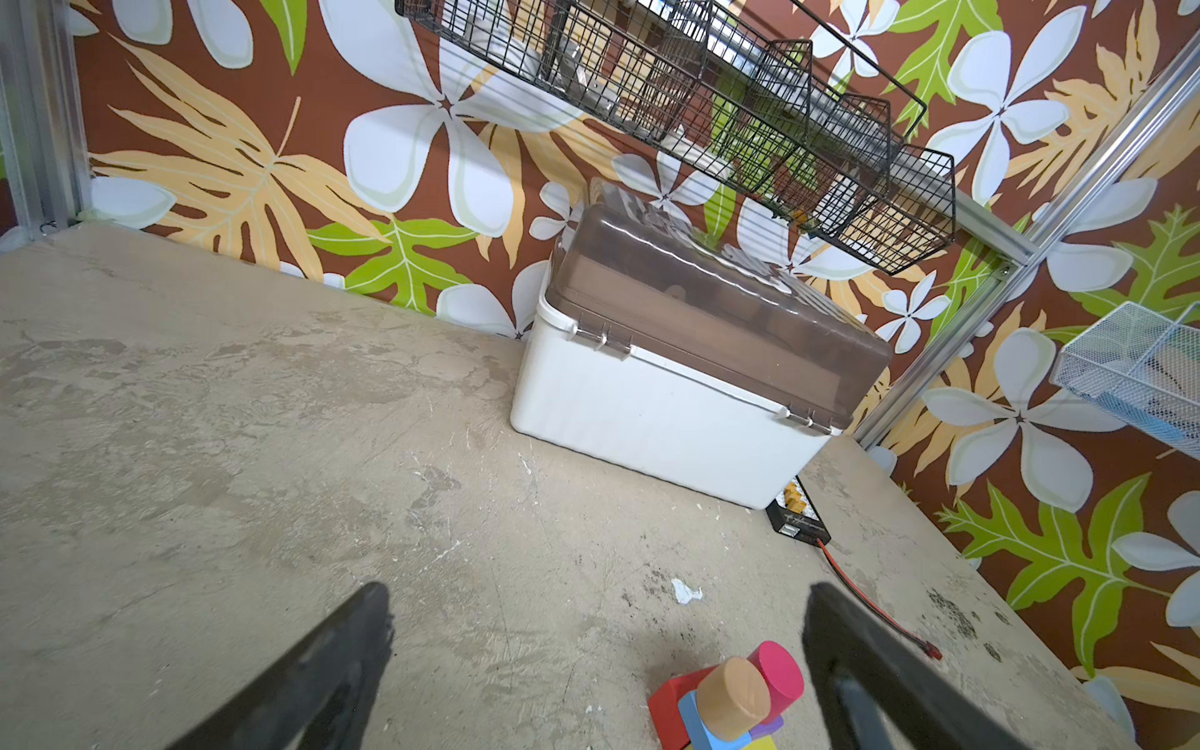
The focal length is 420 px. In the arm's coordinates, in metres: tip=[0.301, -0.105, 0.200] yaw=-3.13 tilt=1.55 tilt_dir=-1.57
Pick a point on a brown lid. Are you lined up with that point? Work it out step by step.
Brown lid: pixel (713, 335)
Going straight down, the gripper lands: below the image
Offset right in the image ≈ 0.122 m
Offset up in the image ≈ 0.281 m
Image right, in the arm's axes = (cos(yaw), sin(yaw)) = (cos(-3.13), sin(-3.13)) = (-1.000, -0.012)
Image up, in the arm's axes = (-sin(yaw), cos(yaw)) = (0.012, -1.000)
Move = offset right · image right + offset up · image up = 0.122 · (-1.000, -0.012) + 0.281 · (0.012, -1.000) = (-0.119, -0.282) m
New position = tip + move = (0.301, -0.105) + (-0.119, -0.282) = (0.182, -0.387) m
Distance to move = √((-0.119)² + (-0.282)²) = 0.306 m
Lined up (within 0.02 m)? 0.306 ≥ 0.02, so no
